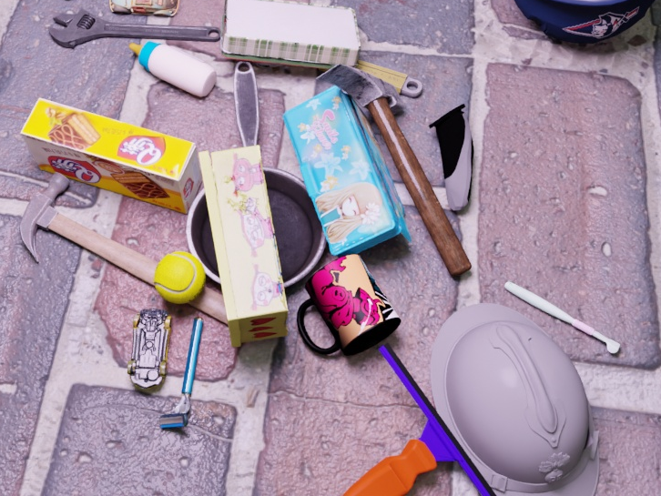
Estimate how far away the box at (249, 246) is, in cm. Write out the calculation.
Opposite edges: (229, 149), (262, 340)
Actual size ~ 23.8 cm
Apparent size = sqrt((262 - 229)**2 + (340 - 149)**2) = 194 px
Focal length ~ 840 px
Distance from the camera = focal length * actual size / apparent size = 840 * 23.8 / 194 = 103.1 cm
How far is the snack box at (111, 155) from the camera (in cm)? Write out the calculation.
Opposite edges: (22, 129), (201, 183)
Actual size ~ 25.6 cm
Apparent size = sqrt((201 - 22)**2 + (183 - 129)**2) = 187 px
Distance from the camera = focal length * actual size / apparent size = 840 * 25.6 / 187 = 115.0 cm
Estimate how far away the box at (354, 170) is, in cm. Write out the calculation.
Opposite edges: (315, 95), (373, 246)
Actual size ~ 22.1 cm
Apparent size = sqrt((373 - 315)**2 + (246 - 95)**2) = 162 px
Distance from the camera = focal length * actual size / apparent size = 840 * 22.1 / 162 = 114.6 cm
